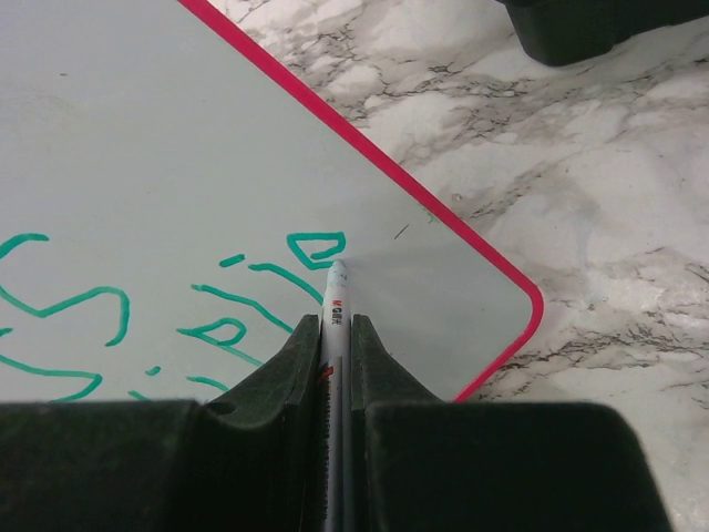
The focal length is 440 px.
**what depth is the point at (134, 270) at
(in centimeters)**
Looks like 16.0 centimeters.

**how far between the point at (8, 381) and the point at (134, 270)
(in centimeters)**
Close to 7.5 centimeters.

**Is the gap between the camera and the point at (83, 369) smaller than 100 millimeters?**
No.

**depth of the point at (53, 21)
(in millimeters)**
Estimated at 118 millimeters.

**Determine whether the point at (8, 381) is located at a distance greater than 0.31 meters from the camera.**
No.

